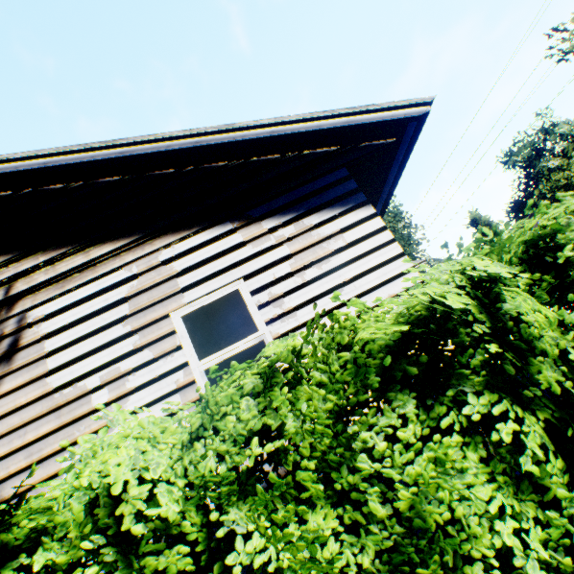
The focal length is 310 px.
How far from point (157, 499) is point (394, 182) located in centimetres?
558

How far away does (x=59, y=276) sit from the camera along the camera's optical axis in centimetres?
428

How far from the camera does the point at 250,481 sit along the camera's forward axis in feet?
6.13

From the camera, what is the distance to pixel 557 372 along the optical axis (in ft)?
6.19

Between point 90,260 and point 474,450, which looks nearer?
point 474,450

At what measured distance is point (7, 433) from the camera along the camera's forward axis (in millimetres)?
3665

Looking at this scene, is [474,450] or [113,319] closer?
[474,450]

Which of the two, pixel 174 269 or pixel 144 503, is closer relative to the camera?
pixel 144 503

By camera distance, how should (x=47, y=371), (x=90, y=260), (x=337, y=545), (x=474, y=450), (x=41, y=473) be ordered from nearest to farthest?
(x=337, y=545), (x=474, y=450), (x=41, y=473), (x=47, y=371), (x=90, y=260)

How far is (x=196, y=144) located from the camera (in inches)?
166

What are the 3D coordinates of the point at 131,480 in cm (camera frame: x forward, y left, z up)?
(170, 85, -107)

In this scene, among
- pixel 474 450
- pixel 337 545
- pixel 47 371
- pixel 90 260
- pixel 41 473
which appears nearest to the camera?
pixel 337 545

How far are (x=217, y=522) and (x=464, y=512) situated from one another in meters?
1.44

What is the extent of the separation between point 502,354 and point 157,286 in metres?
3.84

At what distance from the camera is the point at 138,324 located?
13.1ft

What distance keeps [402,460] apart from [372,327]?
2.46 ft

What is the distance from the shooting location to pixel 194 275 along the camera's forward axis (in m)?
4.17

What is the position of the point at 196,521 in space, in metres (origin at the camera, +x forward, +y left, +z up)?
(1.84, 0.54, -1.41)

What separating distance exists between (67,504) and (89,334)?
8.08ft

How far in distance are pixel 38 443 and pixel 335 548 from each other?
3705mm

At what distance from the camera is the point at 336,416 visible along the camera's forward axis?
1.97 m

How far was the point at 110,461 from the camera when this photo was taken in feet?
5.95

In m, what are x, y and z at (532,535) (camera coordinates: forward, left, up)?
(1.57, -1.30, -1.31)
